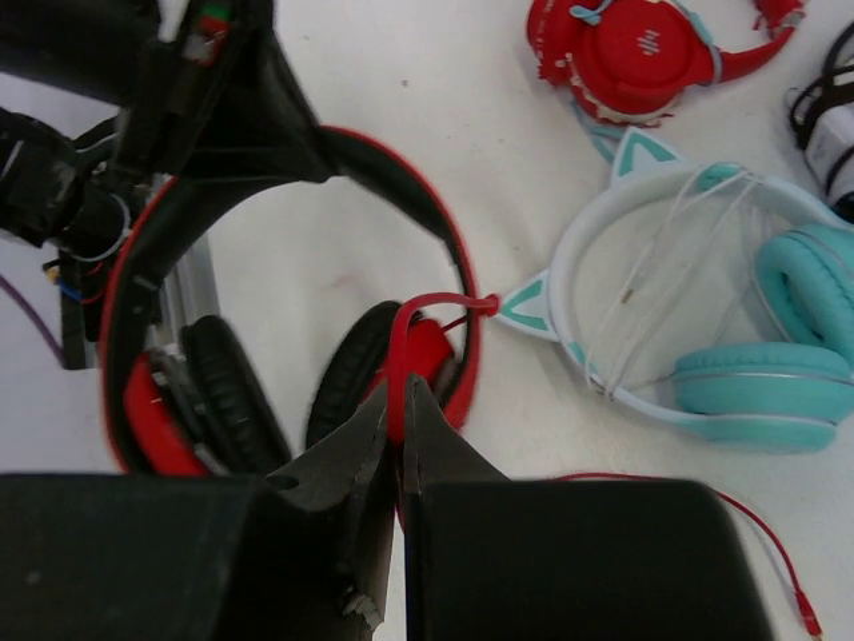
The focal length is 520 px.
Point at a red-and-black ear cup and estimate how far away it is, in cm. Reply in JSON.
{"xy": [247, 440], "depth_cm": 20.7}
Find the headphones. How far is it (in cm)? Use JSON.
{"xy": [627, 56], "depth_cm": 35.0}
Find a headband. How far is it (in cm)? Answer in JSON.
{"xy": [176, 219], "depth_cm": 25.0}
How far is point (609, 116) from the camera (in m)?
0.382
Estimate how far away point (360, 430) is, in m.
0.098
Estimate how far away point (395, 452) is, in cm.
9.4
